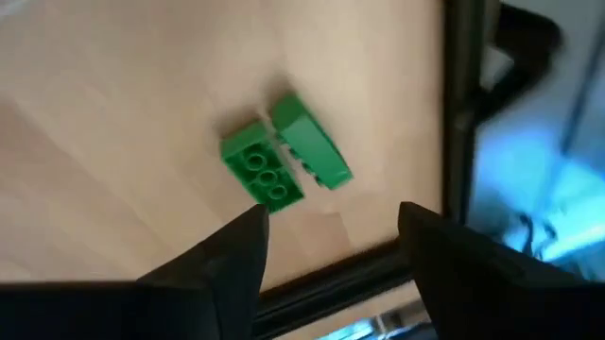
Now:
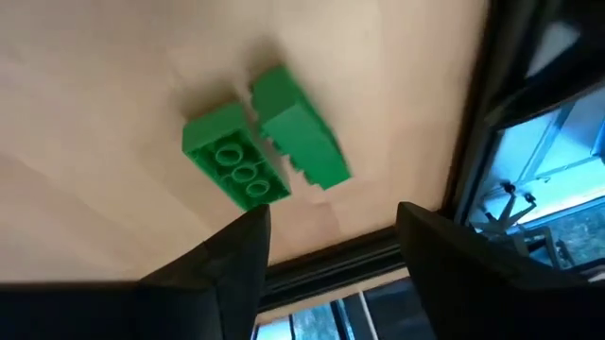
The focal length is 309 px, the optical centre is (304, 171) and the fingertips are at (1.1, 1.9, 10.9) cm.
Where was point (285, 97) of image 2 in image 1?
[294, 111]
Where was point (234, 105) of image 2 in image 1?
[257, 124]
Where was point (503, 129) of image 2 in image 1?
[475, 135]
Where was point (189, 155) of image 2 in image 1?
[225, 162]
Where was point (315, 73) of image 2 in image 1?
[318, 97]
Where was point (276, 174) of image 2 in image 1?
[292, 179]
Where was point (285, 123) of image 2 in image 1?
[297, 132]
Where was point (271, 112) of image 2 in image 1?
[285, 123]
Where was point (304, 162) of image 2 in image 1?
[315, 165]
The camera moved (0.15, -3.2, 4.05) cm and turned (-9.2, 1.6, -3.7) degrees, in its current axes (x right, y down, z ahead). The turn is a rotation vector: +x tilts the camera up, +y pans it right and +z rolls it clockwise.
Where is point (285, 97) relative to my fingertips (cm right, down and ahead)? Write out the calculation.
Match in image 1: (294, 111)
Lens distortion: small
Corrected for the turn = (294, 111) rotated by (9.2, -1.6, 3.7) degrees = (290, 56)
Shift in y = 56 - 97 = -41 px
Pixels from centre = 56 - 171 = -115 px
Depth = (focal length * move down - pixels from centre * move ahead) / shift = (309 * (-3.2) - (-115) * 4.05) / (-41) = (-988.8 - (-465.75)) / (-41) = -523.05 / (-41) = 12.8 cm
Right of the camera = (x - centre x) * depth / focal length = (285 - 304) * 12.8 / 309 = -0.8 cm
Down from the camera = (y - centre y) * depth / focal length = (97 - 171) * 12.8 / 309 = -3.1 cm
Offset = (right, down, depth) - fingertips = (-0.8, -3.1, 12.8) - (1.1, 1.9, 10.9) = (-1.9, -5.0, 1.9) cm
Would the fingertips close on that exact spot? no
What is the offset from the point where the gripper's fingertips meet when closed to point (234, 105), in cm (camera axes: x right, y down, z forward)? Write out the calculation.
Match in image 1: (257, 124)
Lens distortion: small
Corrected for the turn = (257, 124) rotated by (9.2, -1.6, 3.7) degrees = (251, 68)
Shift in y = 68 - 105 = -37 px
Pixels from centre = 68 - 171 = -103 px
Depth = (focal length * move down - pixels from centre * move ahead) / shift = (309 * (-3.2) - (-103) * 4.05) / (-37) = (-988.8 - (-417.15)) / (-37) = -571.65 / (-37) = 15.4 cm
Right of the camera = (x - centre x) * depth / focal length = (234 - 304) * 15.4 / 309 = -3.5 cm
Down from the camera = (y - centre y) * depth / focal length = (105 - 171) * 15.4 / 309 = -3.3 cm
Offset = (right, down, depth) - fingertips = (-3.5, -3.3, 15.4) - (1.1, 1.9, 10.9) = (-4.6, -5.2, 4.5) cm
Would the fingertips close on that exact spot? no
